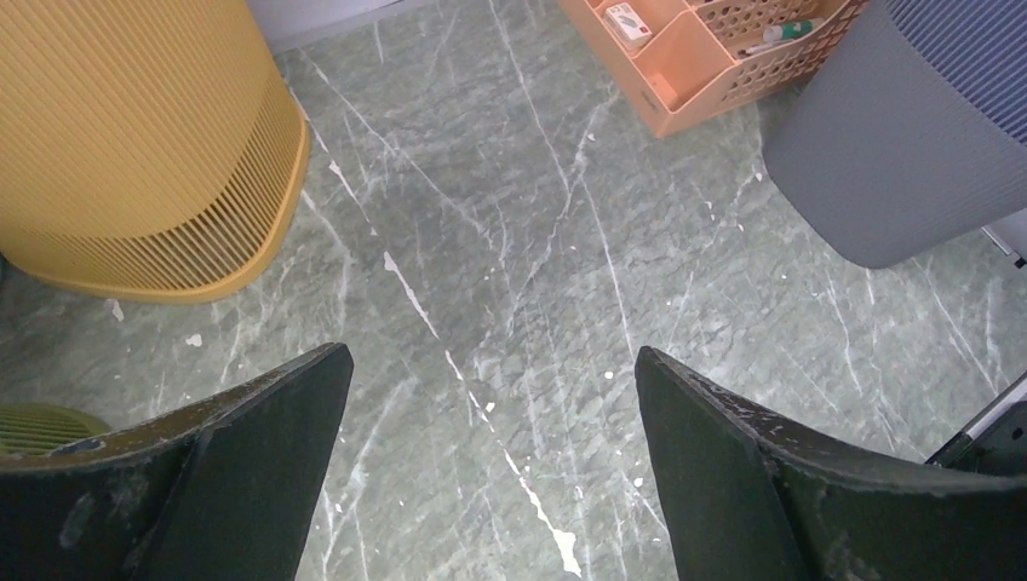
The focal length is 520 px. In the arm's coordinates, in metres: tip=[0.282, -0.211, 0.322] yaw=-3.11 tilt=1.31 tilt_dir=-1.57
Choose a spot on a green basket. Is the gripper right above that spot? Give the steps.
Green basket: pixel (40, 426)
Spot straight below the gripper: (459, 468)
Offset right in the image: about -0.292 m
Offset up in the image: about 0.013 m
Image right, in the arm's axes = (cos(yaw), sin(yaw)) = (cos(-3.11), sin(-3.11)) = (-1.000, -0.032)
Image up, in the arm's axes = (-sin(yaw), cos(yaw)) = (0.032, -1.000)
Move = offset right * image right + offset up * image up = -0.292 * (-1.000, -0.032) + 0.013 * (0.032, -1.000) = (0.292, -0.004) m
New position = tip + move = (0.282, -0.211) + (0.292, -0.004) = (0.574, -0.215) m
Distance to move = sqrt(0.292^2 + (-0.004)^2) = 0.292 m
Lined up (within 0.02 m)? 0.292 >= 0.02, so no
